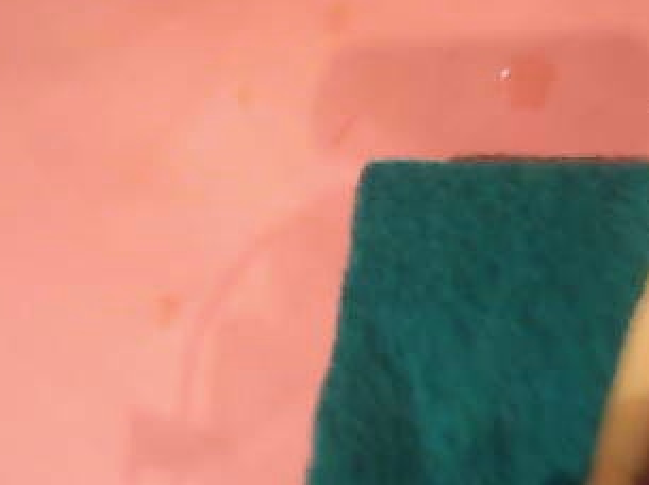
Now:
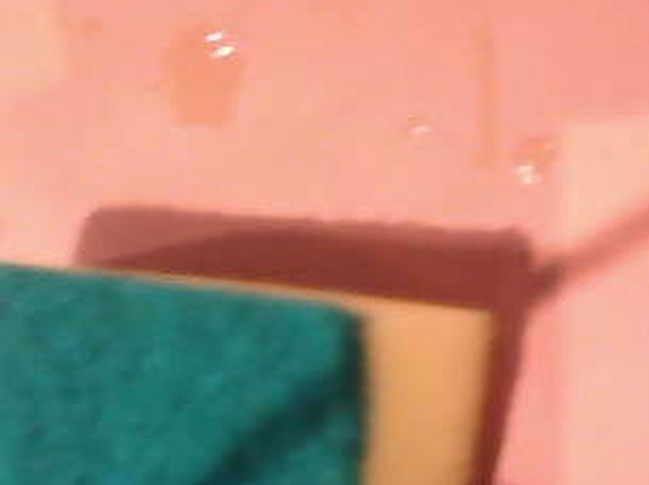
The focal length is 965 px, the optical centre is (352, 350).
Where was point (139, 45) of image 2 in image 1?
[486, 65]
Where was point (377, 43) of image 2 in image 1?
[643, 60]
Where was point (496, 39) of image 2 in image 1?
out of view
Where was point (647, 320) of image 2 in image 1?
out of view
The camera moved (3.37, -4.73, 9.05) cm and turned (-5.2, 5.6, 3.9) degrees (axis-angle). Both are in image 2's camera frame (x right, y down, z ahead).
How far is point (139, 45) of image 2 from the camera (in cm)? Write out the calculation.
Same point in image 1: (486, 65)
Lens distortion: small
Without the rotation = (486, 65) rotated by (5.2, -5.6, -3.9) degrees = (370, -36)
Disparity in x = 370 - 139 = 231 px
Pixels from centre = 370 - 352 = 18 px
Depth = (focal length × move right - pixels from centre × move ahead) / disparity = (965 × 3.37 - 18 × 9.05) / 231 = (3252.05 - 162.9) / 231 = 3089.15 / 231 = 13.4 cm
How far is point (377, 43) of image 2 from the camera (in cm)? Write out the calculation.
Same point in image 1: (643, 60)
Lens distortion: small
Without the rotation = (643, 60) rotated by (5.2, -5.6, -3.9) degrees = (527, -47)
Disparity in x = 527 - 377 = 150 px
Pixels from centre = 527 - 352 = 175 px
Depth = (focal length × move right - pixels from centre × move ahead) / disparity = (965 × 3.37 - 175 × 9.05) / 150 = (3252.05 - 1583.75) / 150 = 1668.3 / 150 = 11.1 cm
